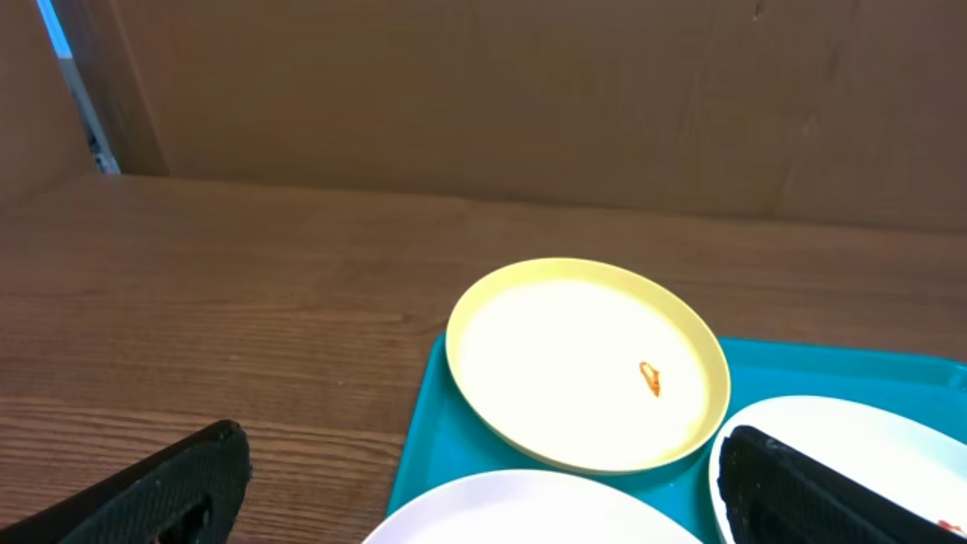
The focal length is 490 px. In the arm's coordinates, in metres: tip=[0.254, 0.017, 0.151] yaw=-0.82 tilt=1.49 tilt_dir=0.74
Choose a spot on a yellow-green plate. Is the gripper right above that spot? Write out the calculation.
Yellow-green plate: at (586, 363)
Where the gripper would land: below the image
Gap right in the image ~ 0.081 m
Gap up in the image ~ 0.199 m
Image right, in the arm's axes = (cos(yaw), sin(yaw)) = (cos(-0.82), sin(-0.82)) = (0.682, -0.731)
Image up, in the arm's axes = (-sin(yaw), cos(yaw)) = (0.731, 0.682)
Move = gap right * image right + gap up * image up = 0.081 * (0.682, -0.731) + 0.199 * (0.731, 0.682) = (0.201, 0.077) m
Target = tip + move = (0.254, 0.017) + (0.201, 0.077) = (0.455, 0.094) m
Length of the move = sqrt(0.201**2 + 0.077**2) = 0.215 m
Lined up (within 0.02 m)? 0.215 >= 0.02, so no
